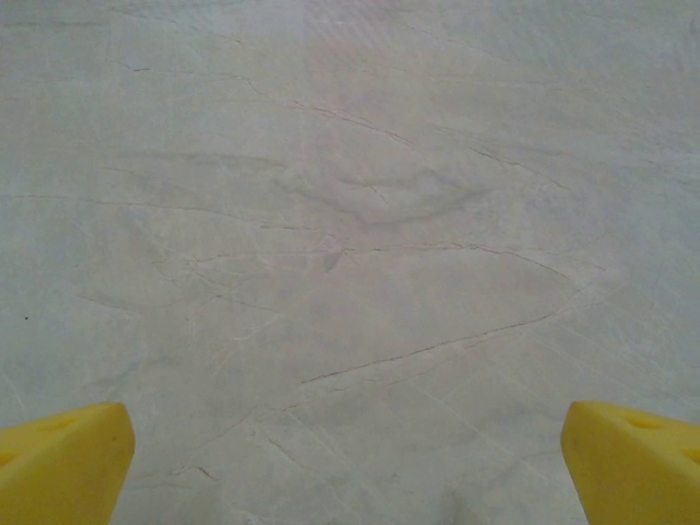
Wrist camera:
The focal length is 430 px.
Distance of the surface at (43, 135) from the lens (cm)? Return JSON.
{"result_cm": 22}
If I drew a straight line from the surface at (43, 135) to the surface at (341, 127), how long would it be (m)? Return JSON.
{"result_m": 0.15}
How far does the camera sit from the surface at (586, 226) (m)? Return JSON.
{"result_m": 0.20}
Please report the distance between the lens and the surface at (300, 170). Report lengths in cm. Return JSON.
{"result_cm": 21}
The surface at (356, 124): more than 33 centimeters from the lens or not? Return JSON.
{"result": false}
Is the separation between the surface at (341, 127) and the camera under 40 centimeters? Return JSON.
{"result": true}
